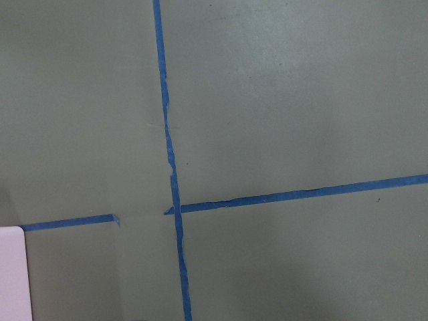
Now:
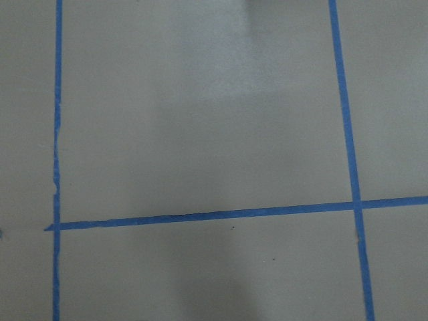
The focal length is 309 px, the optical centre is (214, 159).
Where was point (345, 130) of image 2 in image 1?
out of view
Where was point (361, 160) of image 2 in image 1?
out of view
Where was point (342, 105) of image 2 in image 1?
out of view
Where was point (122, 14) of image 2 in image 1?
out of view
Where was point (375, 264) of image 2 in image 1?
out of view
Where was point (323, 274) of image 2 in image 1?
out of view
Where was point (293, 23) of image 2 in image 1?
out of view
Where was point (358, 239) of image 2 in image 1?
out of view
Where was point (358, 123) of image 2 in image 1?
out of view
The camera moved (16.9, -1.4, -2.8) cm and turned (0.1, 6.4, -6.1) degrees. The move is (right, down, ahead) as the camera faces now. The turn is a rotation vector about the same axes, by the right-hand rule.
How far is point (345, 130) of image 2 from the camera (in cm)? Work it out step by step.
Same point in image 1: out of view, so can't triangulate
Estimated depth ≈ 40.2 cm
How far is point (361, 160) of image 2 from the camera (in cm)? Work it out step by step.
Same point in image 1: out of view, so can't triangulate
Estimated depth ≈ 39.7 cm
